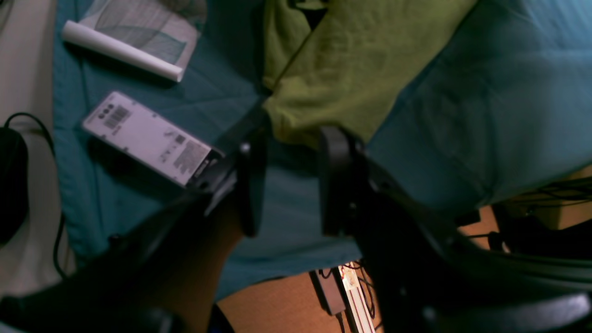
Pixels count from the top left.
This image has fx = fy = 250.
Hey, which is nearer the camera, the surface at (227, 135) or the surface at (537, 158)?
surface at (227, 135)

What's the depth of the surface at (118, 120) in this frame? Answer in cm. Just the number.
23.6

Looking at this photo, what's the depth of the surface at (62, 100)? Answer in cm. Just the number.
24.1

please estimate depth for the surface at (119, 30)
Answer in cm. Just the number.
26.8

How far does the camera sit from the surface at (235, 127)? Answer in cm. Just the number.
27.0

